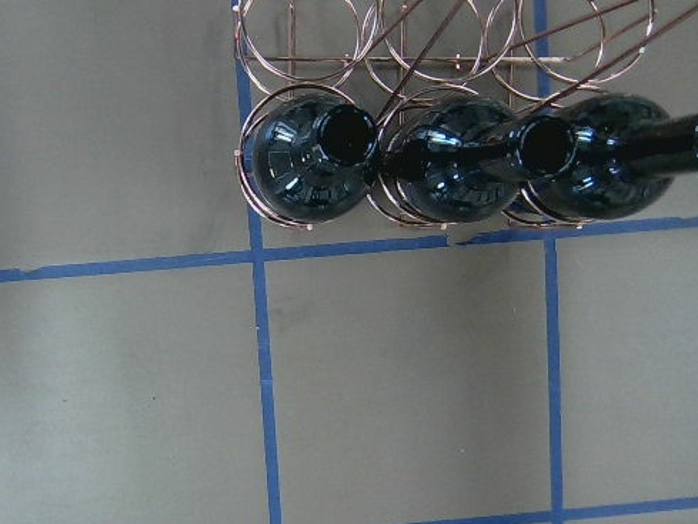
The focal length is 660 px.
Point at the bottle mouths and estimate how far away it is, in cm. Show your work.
Pixel: (343, 136)
Edges: (333, 158), (361, 111)
Span in pixels = √((361 - 333)² + (158 - 111)²) = 55 px
Real span ≈ 2.8 cm
Distance = focal length · real span / span in pixels = 660 · 2.8 / 55 = 33.6 cm
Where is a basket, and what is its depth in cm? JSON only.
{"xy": [293, 24], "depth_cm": 51.1}
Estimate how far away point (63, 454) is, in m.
0.541
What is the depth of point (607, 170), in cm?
35.9
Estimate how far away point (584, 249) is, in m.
0.534
